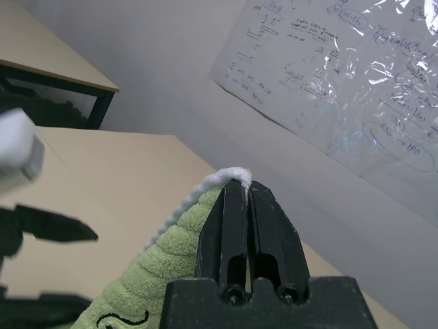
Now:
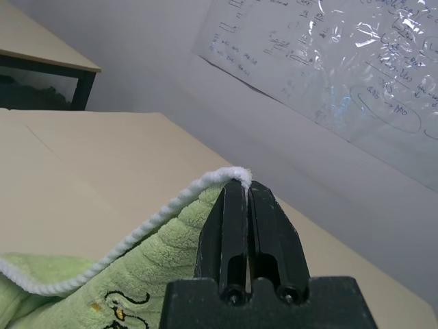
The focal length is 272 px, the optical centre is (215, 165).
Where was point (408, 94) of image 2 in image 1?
[421, 134]
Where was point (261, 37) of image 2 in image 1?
[276, 69]
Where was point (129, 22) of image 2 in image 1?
[149, 47]
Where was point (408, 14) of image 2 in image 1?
[422, 56]
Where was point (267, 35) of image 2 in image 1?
[282, 67]
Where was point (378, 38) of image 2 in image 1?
[392, 77]
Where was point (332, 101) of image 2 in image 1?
[344, 134]
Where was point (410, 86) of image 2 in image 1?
[423, 125]
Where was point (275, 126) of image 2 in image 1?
[286, 155]
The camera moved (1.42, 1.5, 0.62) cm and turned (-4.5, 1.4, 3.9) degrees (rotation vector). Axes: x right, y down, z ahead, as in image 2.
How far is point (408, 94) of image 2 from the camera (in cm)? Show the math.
Same point in image 1: (421, 134)
Lens distortion: small
Without the rotation = (421, 134) rotated by (4.5, -1.4, -3.9) degrees = (410, 99)
Disparity in y = 99 - 94 = 5 px, too small to triangulate
Depth by eye ~ 98.2 cm
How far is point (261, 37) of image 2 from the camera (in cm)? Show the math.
Same point in image 1: (276, 69)
Lens distortion: small
Without the rotation = (276, 69) rotated by (4.5, -1.4, -3.9) degrees = (263, 41)
Disparity in y = 41 - 37 = 4 px, too small to triangulate
Depth by eye ~ 121.3 cm
